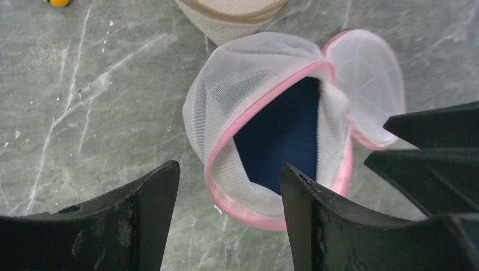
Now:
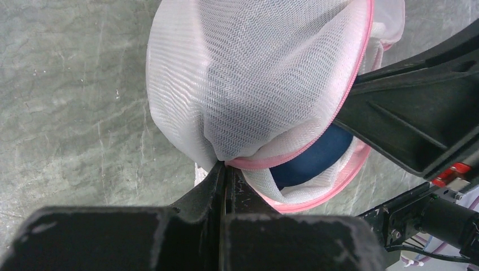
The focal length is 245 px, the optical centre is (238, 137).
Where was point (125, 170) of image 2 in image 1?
hidden
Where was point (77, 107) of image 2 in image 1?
[144, 134]
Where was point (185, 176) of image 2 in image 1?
hidden
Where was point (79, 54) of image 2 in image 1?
[151, 102]
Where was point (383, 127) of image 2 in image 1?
moved
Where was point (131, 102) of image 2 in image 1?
[177, 133]
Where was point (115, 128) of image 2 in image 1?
[165, 150]
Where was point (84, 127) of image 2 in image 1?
[146, 147]
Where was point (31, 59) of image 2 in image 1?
[125, 104]
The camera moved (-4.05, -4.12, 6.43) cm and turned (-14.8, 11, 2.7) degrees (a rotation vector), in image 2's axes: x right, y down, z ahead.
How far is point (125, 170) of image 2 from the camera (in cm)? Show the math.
In image 1: hidden, so can't triangulate
Estimated depth ≈ 19.1 cm
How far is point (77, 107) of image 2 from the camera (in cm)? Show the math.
In image 1: (144, 134)
Lens distortion: small
Without the rotation = (144, 134) rotated by (14.8, -11, -2.7) degrees = (78, 72)
Shift in y = 72 - 107 = -35 px
Pixels from centre = 72 - 137 = -65 px
Depth = (focal length × move down - pixels from centre × move ahead) / shift = (245 × (-4.12) - (-65) × 6.43) / (-35) = (-1009.4 - (-417.95)) / (-35) = -591.45 / (-35) = 16.9 cm
